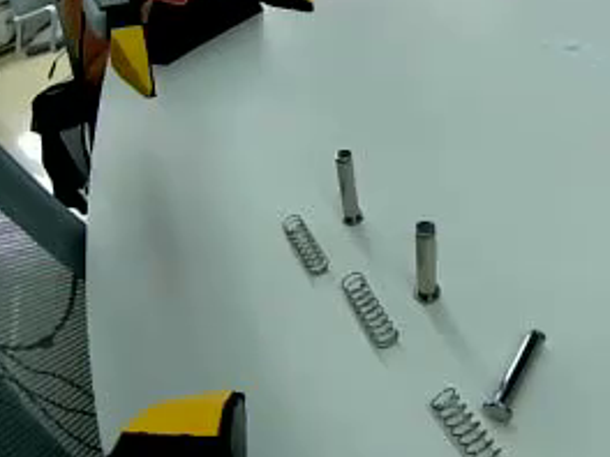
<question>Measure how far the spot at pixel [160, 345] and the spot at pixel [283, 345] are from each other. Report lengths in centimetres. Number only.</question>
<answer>8.4</answer>
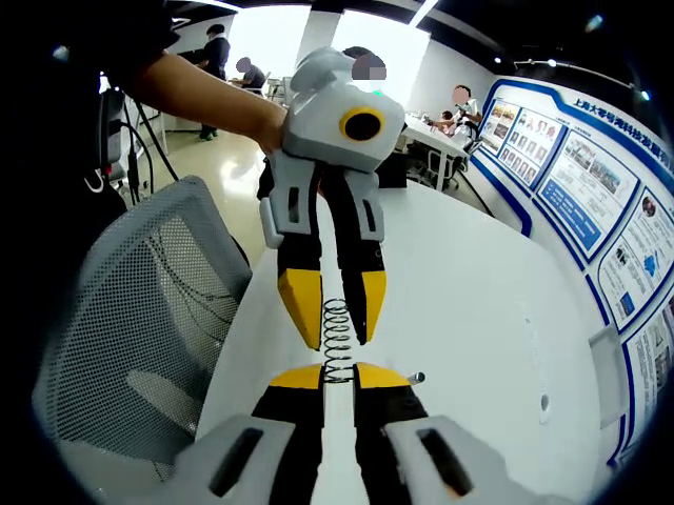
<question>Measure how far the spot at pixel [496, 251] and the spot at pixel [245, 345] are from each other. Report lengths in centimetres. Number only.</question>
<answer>66.3</answer>
